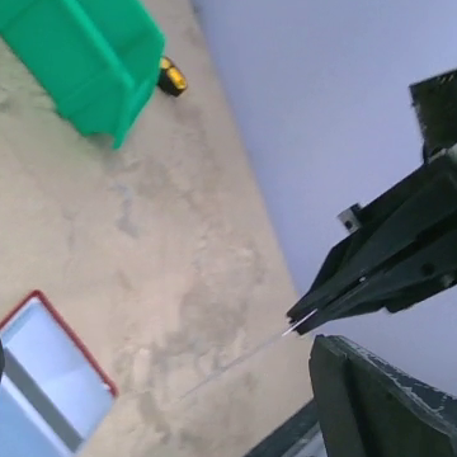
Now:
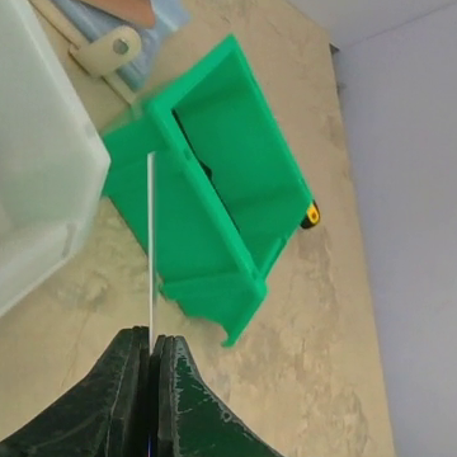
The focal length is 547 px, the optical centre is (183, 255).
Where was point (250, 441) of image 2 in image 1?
on the gripper
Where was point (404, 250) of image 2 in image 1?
[271, 128]
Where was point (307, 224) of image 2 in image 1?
[175, 86]
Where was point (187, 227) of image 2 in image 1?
[63, 43]
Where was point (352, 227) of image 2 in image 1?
[224, 112]
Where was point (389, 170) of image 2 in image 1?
[247, 68]
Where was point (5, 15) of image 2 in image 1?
out of view
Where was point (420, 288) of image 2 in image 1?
[290, 155]
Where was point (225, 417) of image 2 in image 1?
on the gripper
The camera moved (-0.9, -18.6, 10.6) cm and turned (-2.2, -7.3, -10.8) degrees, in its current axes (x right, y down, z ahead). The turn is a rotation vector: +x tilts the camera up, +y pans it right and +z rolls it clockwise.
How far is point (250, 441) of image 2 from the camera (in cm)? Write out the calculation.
Same point in image 1: it moves with the camera, so can't triangulate
Estimated depth ≈ 7.7 cm
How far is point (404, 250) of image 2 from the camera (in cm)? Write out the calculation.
Same point in image 1: (271, 128)
Lens distortion: small
Without the rotation = (271, 128) rotated by (2.2, 7.3, 10.8) degrees = (371, 128)
Shift in y = 128 - 250 = -122 px
Pixels from centre = 128 - 255 = -127 px
Depth = (focal length * move down - pixels from centre * move ahead) / shift = (547 * (-18.6) - (-127) * 10.6) / (-122) = (-10174.2 - (-1346.2)) / (-122) = -8828 / (-122) = 72.4 cm
